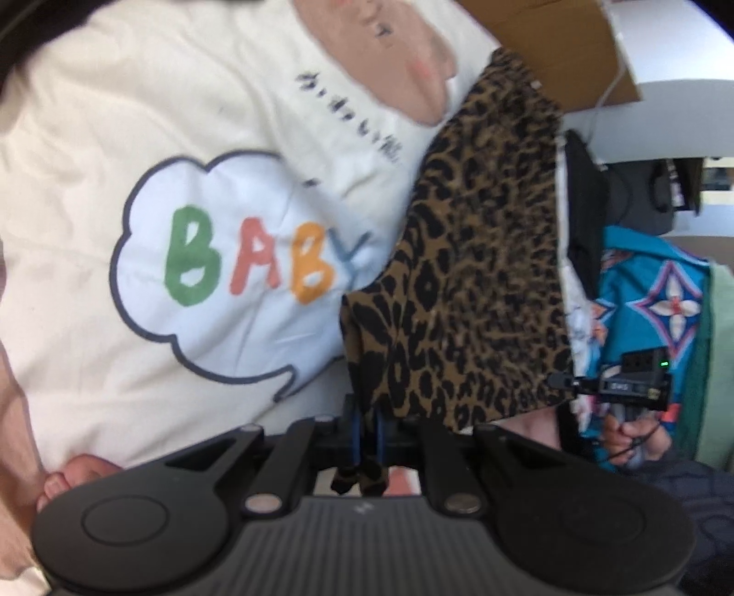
Depth to the spot at (x=431, y=127), please. (in cm)
about 23.5 centimetres
Which is farther away in this picture, the spot at (x=207, y=580) or the spot at (x=258, y=344)?
the spot at (x=258, y=344)
Which one is less deep in the scene, the spot at (x=252, y=522) or the spot at (x=376, y=134)?
the spot at (x=252, y=522)
When you look at this photo, can you tell me which of the two, the spot at (x=415, y=223) or the spot at (x=269, y=450), is positioned farther away from the camera that took it?
the spot at (x=415, y=223)
